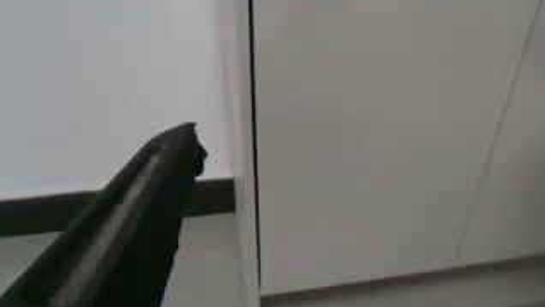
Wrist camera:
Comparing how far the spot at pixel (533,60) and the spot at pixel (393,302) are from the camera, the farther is the spot at pixel (393,302).
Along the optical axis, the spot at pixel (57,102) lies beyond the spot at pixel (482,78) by 24.2 centimetres.
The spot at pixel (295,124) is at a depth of 46.9 centimetres.
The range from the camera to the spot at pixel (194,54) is 70.4 centimetres.
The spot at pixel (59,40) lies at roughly 66.8 centimetres from the camera.
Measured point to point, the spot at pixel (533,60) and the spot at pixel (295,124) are 22.2 centimetres apart.
